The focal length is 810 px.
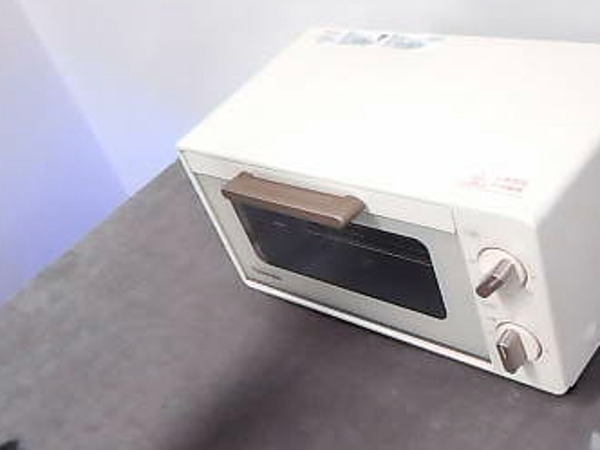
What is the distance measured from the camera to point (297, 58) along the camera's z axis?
0.80 m

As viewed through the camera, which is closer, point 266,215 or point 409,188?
point 409,188

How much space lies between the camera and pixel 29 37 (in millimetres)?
1610

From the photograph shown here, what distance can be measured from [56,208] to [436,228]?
4.287 feet

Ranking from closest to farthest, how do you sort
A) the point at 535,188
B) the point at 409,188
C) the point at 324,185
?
1. the point at 535,188
2. the point at 409,188
3. the point at 324,185

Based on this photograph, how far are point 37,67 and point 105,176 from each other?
0.27 meters

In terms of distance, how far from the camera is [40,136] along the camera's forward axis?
5.487 feet

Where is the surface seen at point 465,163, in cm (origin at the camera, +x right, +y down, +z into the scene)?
(11.7, -4.3, 57.9)

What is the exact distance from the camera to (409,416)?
26.49 inches

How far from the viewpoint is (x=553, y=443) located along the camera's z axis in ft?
2.00

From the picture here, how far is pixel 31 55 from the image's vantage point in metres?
1.62

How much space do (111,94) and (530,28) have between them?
90.0cm

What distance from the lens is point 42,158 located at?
66.37 inches

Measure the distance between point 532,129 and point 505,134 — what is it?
0.062ft

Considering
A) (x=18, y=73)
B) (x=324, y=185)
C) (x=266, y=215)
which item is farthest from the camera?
(x=18, y=73)

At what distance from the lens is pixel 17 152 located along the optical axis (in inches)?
64.84

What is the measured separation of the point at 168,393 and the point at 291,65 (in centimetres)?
33.7

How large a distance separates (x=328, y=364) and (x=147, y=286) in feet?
0.93

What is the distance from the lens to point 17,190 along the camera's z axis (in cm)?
166.4

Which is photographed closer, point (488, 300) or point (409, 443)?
point (488, 300)

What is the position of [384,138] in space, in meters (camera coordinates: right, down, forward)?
(0.065, -0.067, 0.641)

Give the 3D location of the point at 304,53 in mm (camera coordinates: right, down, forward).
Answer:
(5, -164, 802)

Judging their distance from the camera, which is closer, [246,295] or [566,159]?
[566,159]
